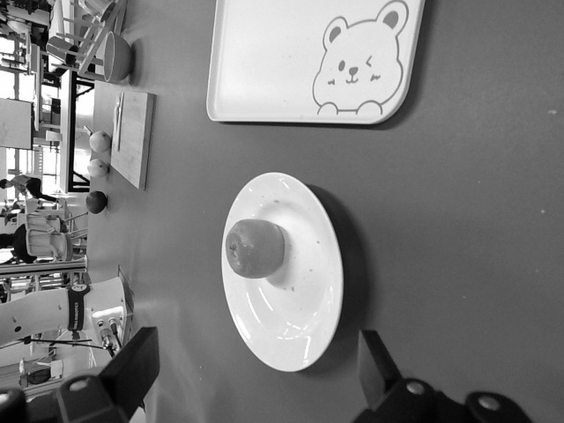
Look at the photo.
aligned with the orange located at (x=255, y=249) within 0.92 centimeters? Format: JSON {"value": false}
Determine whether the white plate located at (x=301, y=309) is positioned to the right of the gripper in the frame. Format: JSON {"value": true}
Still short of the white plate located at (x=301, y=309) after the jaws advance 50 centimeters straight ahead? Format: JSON {"value": false}
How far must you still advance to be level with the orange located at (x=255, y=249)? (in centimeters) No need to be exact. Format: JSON {"value_cm": 23}
